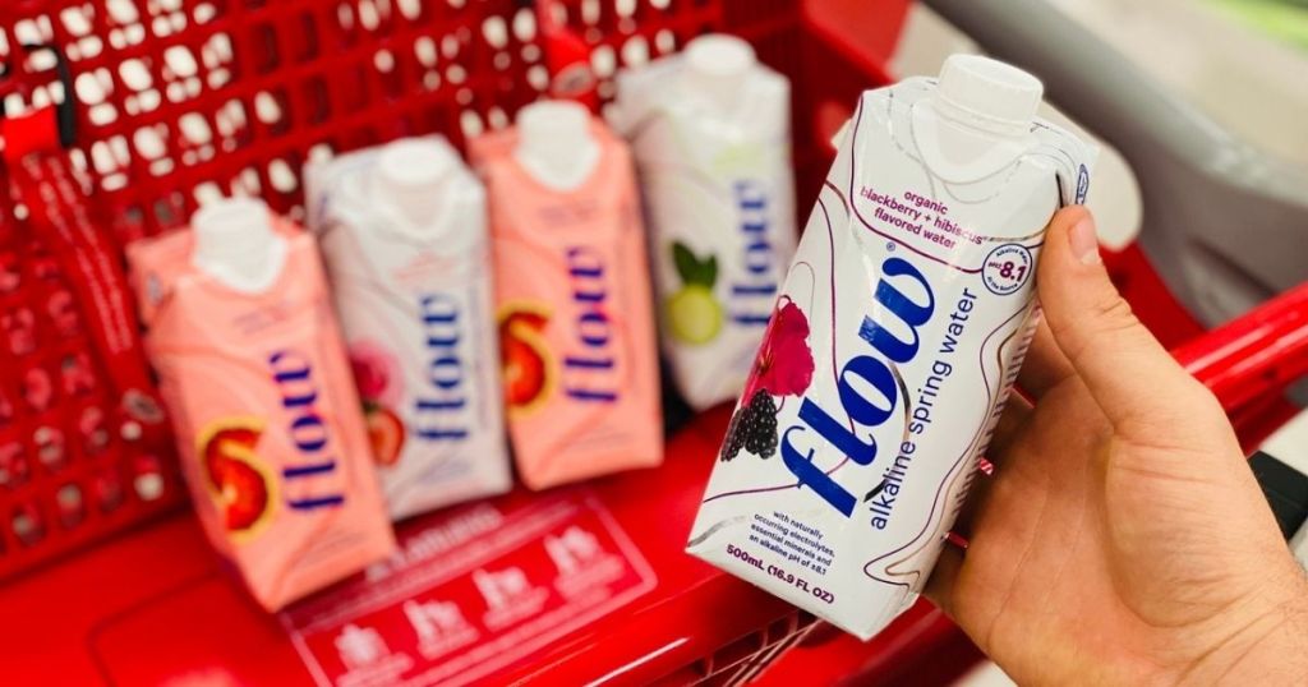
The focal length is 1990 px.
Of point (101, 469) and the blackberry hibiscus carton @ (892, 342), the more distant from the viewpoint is point (101, 469).
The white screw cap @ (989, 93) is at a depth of 60.9 centimeters.
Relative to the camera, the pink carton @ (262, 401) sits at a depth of 83.1 centimeters.
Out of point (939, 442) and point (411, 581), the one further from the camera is point (411, 581).
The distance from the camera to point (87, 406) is 88.6 centimeters.
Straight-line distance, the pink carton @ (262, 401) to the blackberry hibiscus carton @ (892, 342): 31.2 centimeters.
